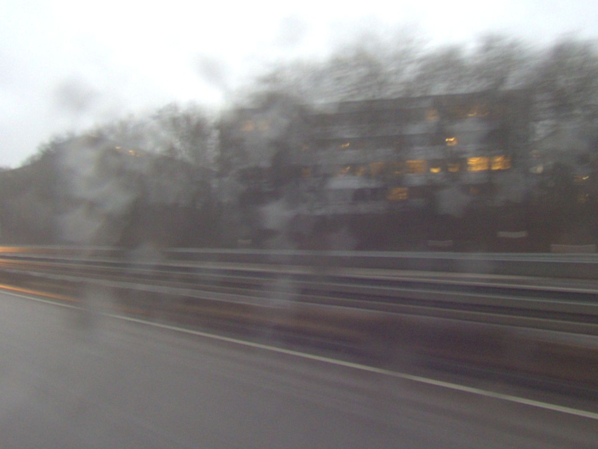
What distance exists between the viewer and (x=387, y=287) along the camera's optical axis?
7.09 metres

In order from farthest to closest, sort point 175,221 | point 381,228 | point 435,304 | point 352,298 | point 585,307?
1. point 175,221
2. point 381,228
3. point 352,298
4. point 435,304
5. point 585,307

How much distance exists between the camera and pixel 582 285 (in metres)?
5.19

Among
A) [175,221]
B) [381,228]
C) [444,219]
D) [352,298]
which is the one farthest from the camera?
[175,221]

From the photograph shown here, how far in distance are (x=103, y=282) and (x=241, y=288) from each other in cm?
576

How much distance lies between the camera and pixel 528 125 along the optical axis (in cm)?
2613

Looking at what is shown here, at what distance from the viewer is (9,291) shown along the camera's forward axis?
14.5m

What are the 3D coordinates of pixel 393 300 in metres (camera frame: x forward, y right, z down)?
(6.46, 1.26, 0.98)

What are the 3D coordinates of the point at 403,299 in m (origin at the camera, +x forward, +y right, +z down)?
(6.29, 1.37, 0.95)

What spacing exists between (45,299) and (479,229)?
76.0 ft

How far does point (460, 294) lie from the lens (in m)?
6.22

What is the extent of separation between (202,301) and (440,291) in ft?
19.1

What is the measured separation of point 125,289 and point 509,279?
930cm

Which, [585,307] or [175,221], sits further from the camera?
[175,221]

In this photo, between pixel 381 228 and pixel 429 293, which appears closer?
pixel 429 293

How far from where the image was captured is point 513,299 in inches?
221

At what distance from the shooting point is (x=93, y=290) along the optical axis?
13172mm

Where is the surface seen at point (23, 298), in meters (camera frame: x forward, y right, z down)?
(12.61, -7.07, 1.86)

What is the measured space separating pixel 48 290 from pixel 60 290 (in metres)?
0.73

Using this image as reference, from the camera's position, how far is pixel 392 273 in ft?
22.7

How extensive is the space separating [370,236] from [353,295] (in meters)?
27.2

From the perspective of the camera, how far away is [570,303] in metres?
5.12
